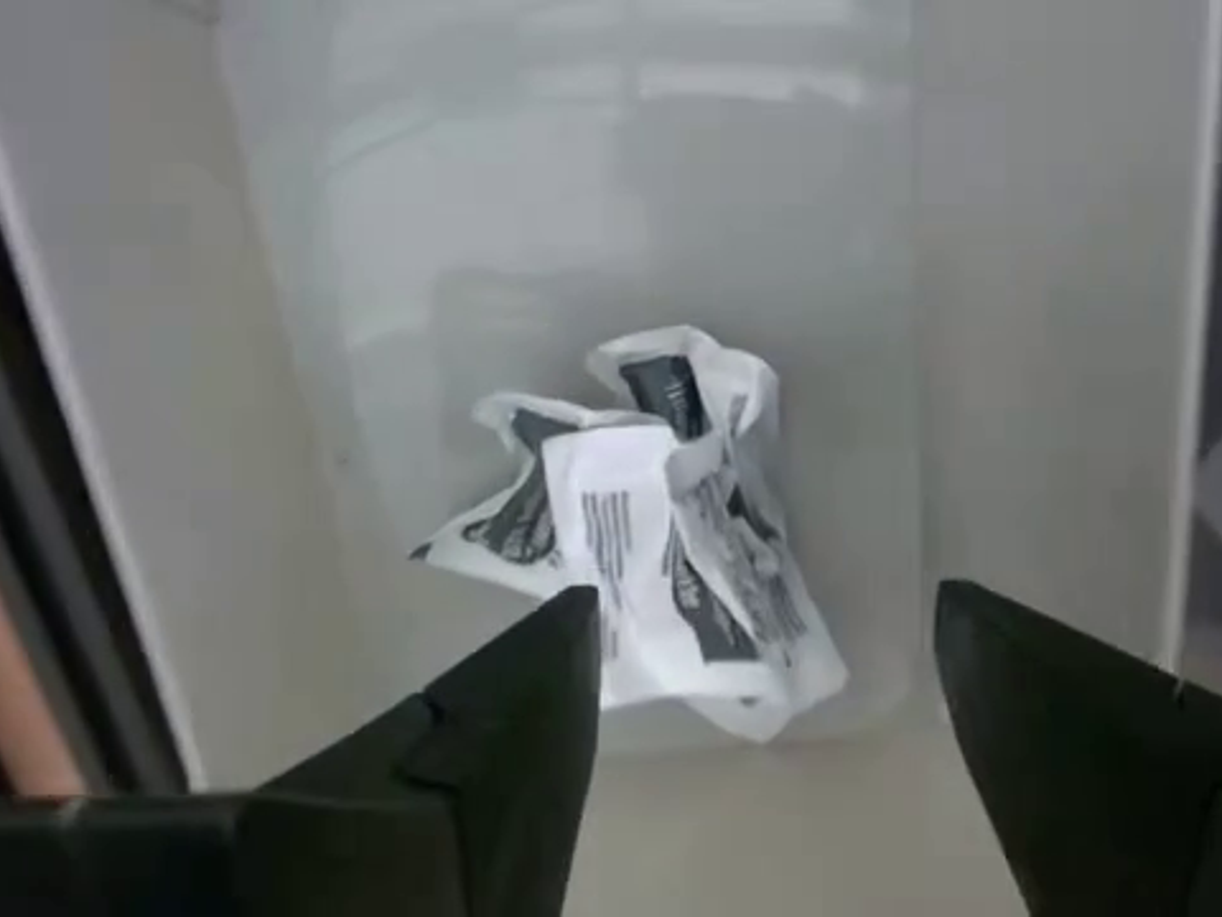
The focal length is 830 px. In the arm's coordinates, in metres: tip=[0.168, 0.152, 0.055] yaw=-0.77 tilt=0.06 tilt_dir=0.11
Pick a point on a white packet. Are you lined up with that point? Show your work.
White packet: at (675, 648)
Where the gripper would land: (738, 515)
Gap right in the picture: about -0.011 m
Gap up in the picture: about -0.022 m
Picture right, in the arm's axes = (cos(yaw), sin(yaw)) = (cos(-0.77), sin(-0.77)) = (0.718, -0.696)
Picture up, in the arm's axes = (-sin(yaw), cos(yaw)) = (0.696, 0.718)
Move = gap right * picture right + gap up * picture up = -0.011 * (0.718, -0.696) + (-0.022) * (0.696, 0.718) = (-0.023, -0.008) m
Target = tip + move = (0.168, 0.152) + (-0.023, -0.008) = (0.145, 0.144) m
Distance to move = sqrt((-0.023)^2 + (-0.008)^2) = 0.024 m
Lined up (within 0.02 m)? 0.024 >= 0.02, so no
